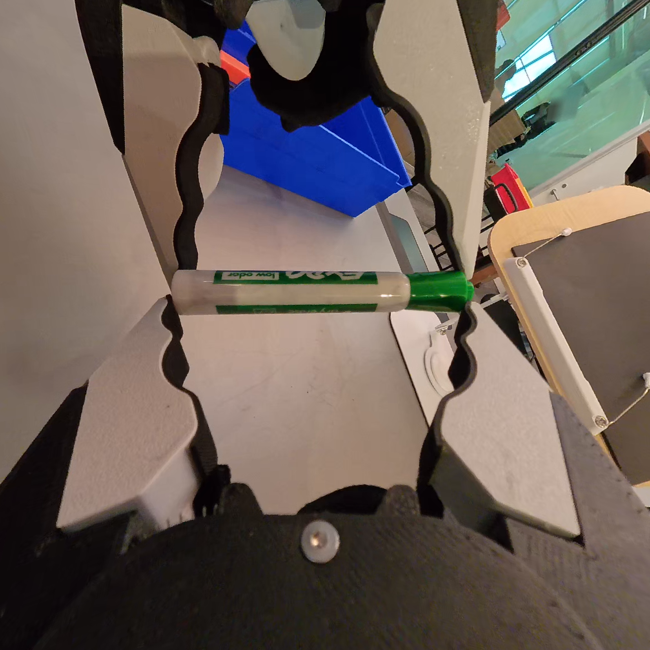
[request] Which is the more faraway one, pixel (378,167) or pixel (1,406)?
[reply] pixel (378,167)
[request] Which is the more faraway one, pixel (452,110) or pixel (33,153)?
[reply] pixel (33,153)
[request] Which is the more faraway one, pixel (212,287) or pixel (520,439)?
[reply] pixel (212,287)
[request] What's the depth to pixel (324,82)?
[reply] 12.3 centimetres
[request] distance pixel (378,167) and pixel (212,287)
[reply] 36.4 centimetres
